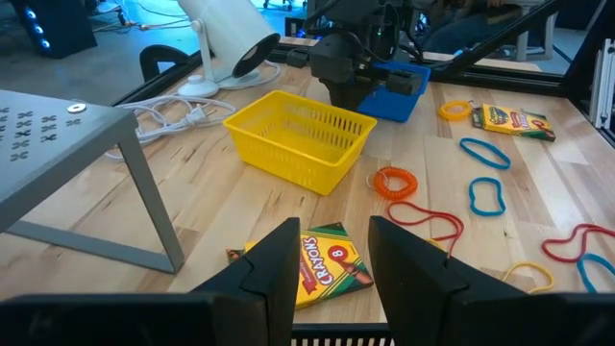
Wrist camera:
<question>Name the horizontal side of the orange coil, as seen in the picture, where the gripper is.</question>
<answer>left</answer>
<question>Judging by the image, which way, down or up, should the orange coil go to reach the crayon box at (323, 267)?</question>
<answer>down</answer>
